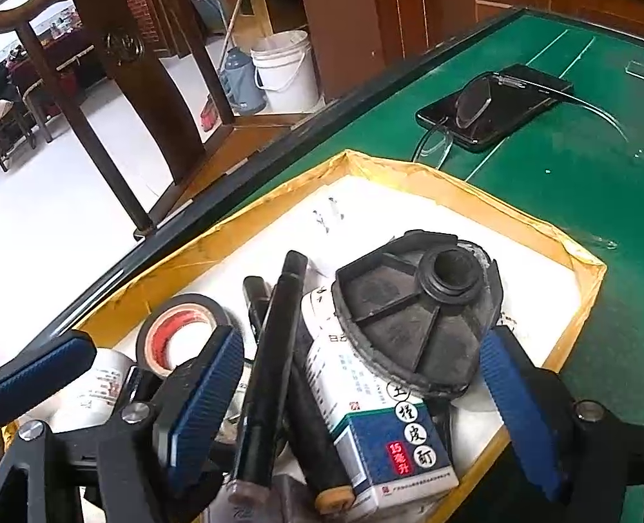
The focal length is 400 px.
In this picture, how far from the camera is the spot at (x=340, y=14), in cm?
Roughly 133.9cm
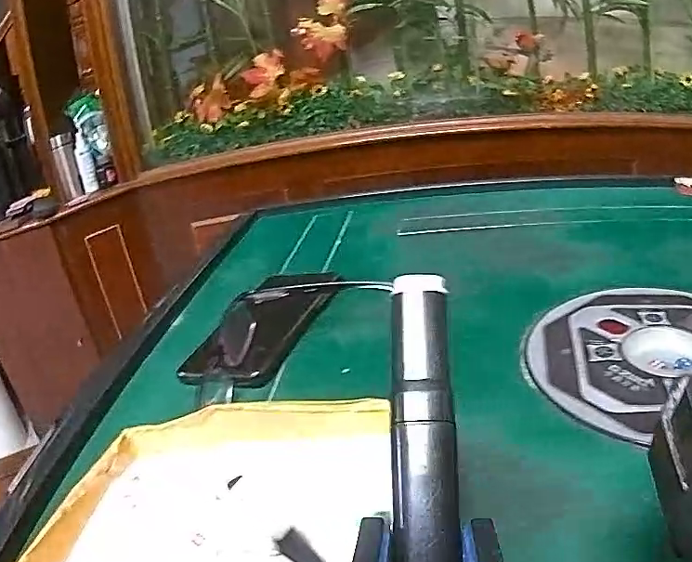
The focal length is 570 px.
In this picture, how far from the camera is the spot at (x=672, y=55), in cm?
Roughly 121.5cm
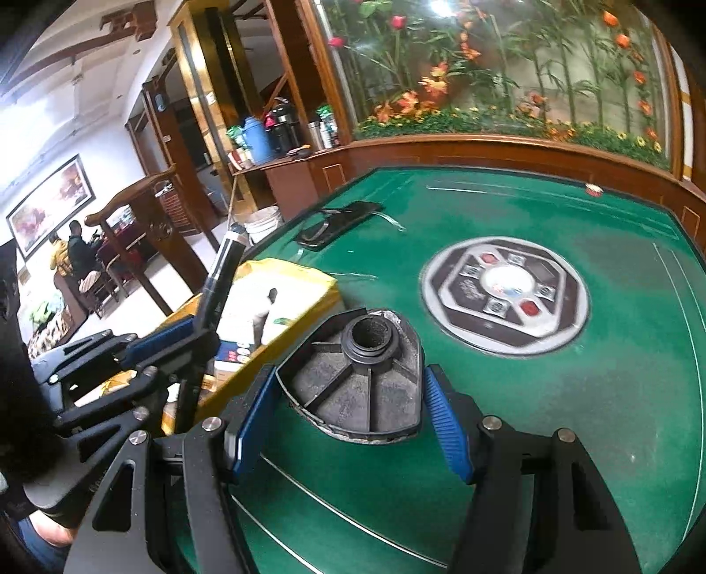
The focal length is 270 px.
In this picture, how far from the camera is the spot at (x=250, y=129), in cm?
Roughly 147.9cm
